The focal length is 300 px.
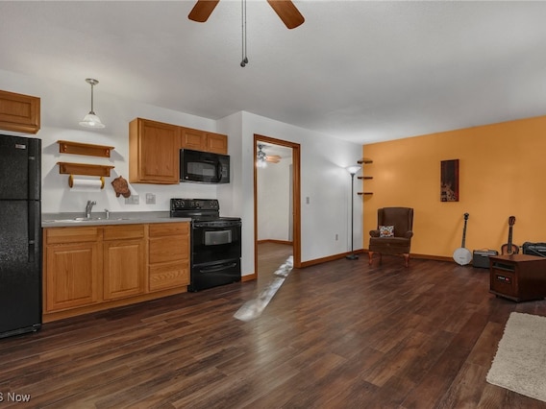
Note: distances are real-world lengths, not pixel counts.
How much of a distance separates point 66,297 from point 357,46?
358 cm

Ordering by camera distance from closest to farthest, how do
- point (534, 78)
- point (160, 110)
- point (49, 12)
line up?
point (49, 12)
point (534, 78)
point (160, 110)

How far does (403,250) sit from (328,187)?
71.7 inches

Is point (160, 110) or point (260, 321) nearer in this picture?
point (260, 321)

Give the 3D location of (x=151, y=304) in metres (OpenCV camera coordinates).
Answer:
(-1.37, 1.13, 3.42)

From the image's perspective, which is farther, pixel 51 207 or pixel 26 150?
pixel 51 207

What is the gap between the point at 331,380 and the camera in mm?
1858

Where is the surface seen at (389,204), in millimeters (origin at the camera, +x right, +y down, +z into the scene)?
(2517, 10, 6294)

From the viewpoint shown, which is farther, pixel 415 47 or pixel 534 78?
pixel 534 78

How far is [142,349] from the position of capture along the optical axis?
2.32 m

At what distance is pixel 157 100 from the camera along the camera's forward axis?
4.00 m

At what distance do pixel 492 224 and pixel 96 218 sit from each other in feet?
19.9

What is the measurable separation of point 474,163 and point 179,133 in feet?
16.5

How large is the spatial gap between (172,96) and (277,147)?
11.5ft

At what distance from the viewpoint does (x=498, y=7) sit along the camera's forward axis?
206cm

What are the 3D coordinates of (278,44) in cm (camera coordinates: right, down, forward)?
(5, -139, 259)

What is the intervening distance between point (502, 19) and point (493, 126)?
11.5 ft

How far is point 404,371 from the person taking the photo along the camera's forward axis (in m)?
1.94

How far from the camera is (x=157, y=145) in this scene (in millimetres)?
3903

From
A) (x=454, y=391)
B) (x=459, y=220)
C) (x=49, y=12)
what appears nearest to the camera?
(x=454, y=391)

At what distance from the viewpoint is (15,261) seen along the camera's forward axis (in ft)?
8.61

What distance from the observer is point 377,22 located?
2.26 metres

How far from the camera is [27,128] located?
120 inches
